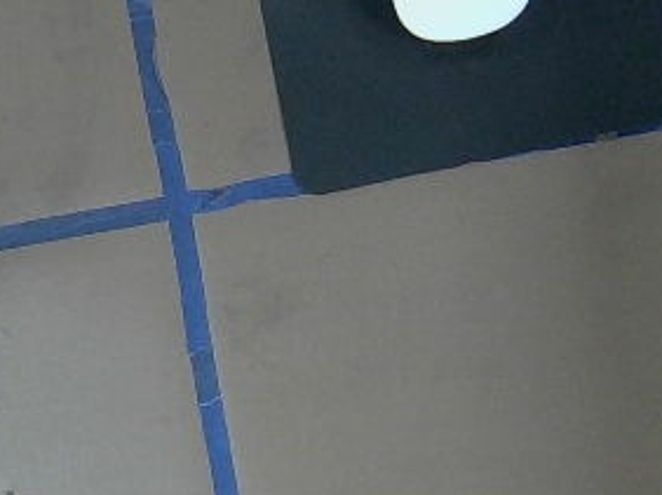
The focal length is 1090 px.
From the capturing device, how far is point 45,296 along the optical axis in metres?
0.447

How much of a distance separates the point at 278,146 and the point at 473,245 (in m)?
0.091

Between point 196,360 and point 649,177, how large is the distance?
0.663ft

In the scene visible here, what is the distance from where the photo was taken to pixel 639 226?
0.474 meters

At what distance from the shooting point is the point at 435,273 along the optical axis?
46.6 cm

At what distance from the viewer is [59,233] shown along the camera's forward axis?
446 millimetres

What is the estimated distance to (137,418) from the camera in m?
0.455

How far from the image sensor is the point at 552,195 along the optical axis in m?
0.469

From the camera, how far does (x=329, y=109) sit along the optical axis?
1.496ft

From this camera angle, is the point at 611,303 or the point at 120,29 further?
the point at 611,303

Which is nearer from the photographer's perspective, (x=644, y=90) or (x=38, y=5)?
(x=38, y=5)

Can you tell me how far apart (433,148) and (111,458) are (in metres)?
0.188

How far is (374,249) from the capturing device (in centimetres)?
46.2

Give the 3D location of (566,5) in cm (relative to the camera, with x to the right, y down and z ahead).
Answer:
(9.3, -9.6, 46.5)

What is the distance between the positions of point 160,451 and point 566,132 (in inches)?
8.45

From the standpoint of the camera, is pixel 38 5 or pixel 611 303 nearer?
pixel 38 5

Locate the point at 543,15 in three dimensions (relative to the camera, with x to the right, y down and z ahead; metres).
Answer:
(0.084, -0.093, 0.464)

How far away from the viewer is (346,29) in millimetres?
455

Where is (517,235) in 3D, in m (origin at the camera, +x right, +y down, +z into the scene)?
(0.077, -0.004, 0.469)

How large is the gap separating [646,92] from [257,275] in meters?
0.175

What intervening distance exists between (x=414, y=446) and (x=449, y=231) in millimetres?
93
